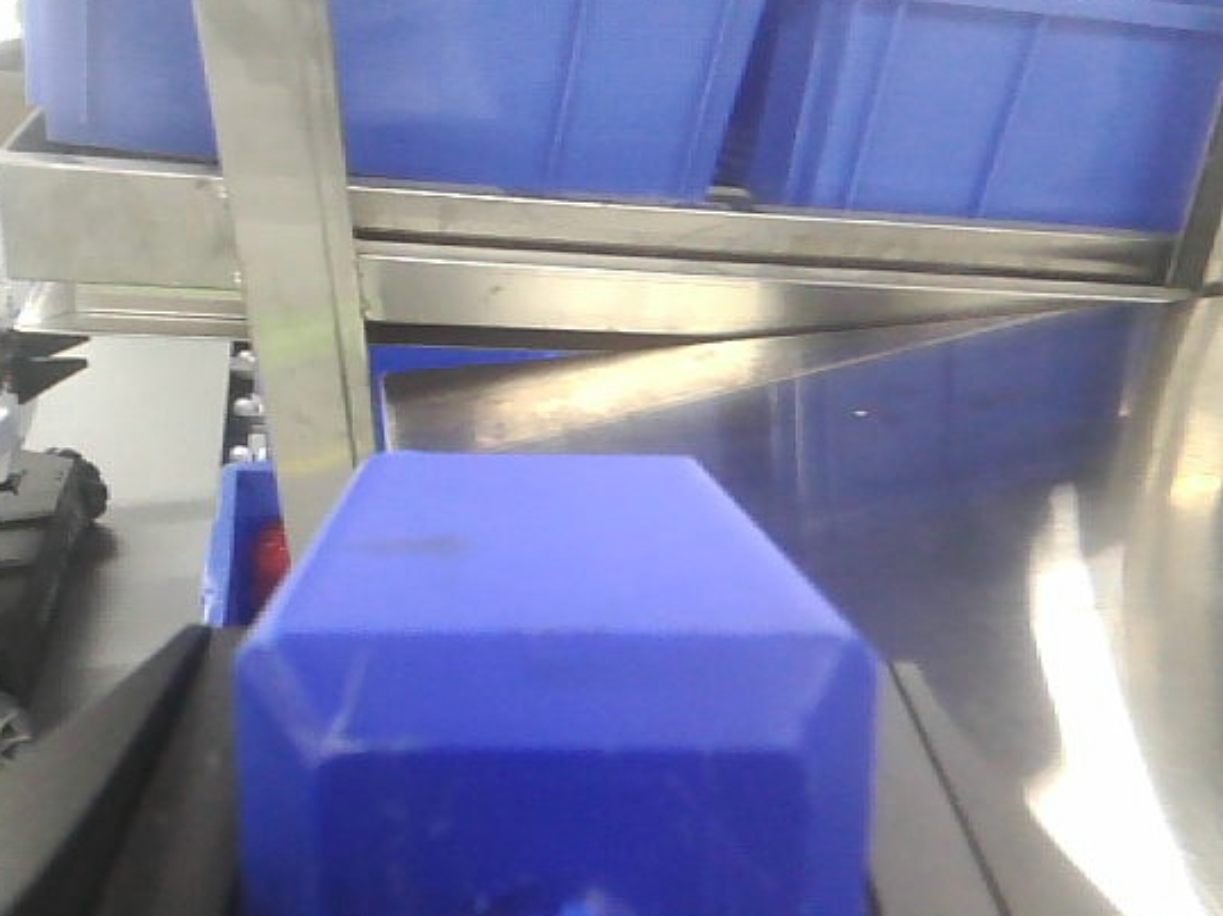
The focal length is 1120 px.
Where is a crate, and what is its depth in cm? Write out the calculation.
Location: (962, 101)
Endpoints: (752, 78), (1215, 110)
Apparent size = sqrt((1215 - 752)**2 + (110 - 78)**2) = 464 px
Real size ~ 28.7 cm
Distance = focal length * real size / apparent size = 1120 * 28.7 / 464 = 69.3 cm
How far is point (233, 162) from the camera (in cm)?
56.4
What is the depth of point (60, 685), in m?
1.422
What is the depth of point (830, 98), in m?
0.695
